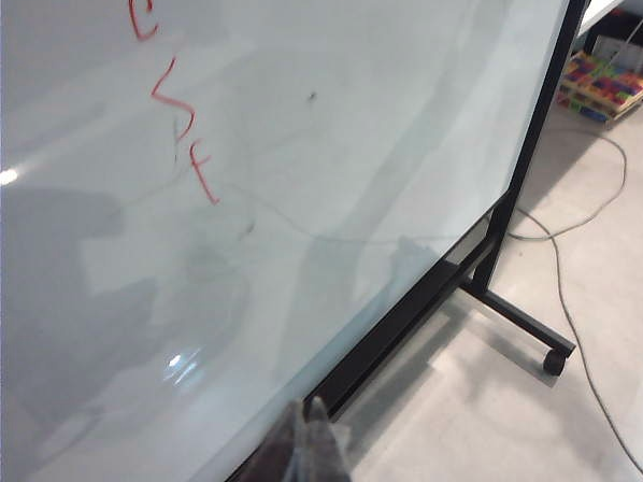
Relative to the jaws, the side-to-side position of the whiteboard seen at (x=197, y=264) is 4.3 in left.
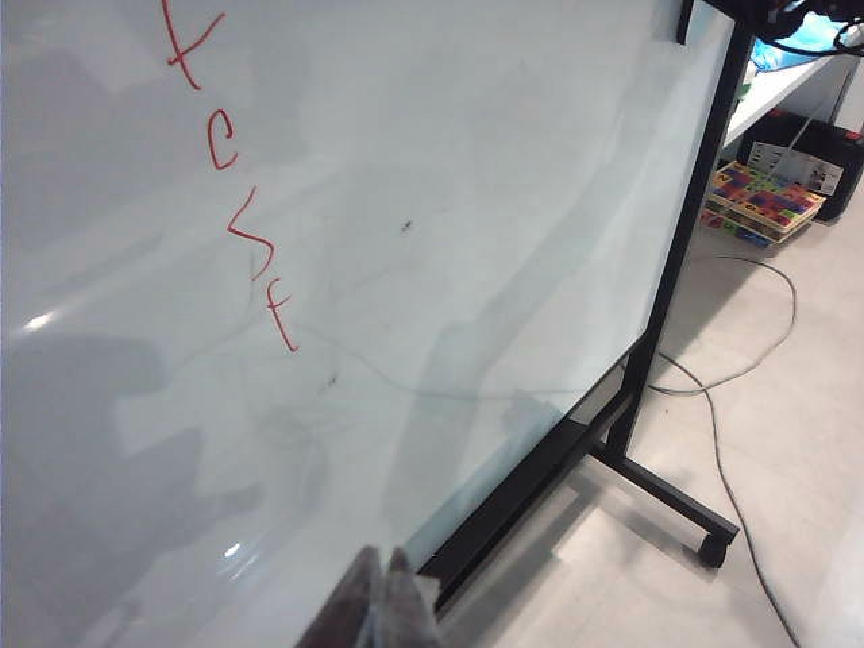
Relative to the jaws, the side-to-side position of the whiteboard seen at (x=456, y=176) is 0.6 in right.
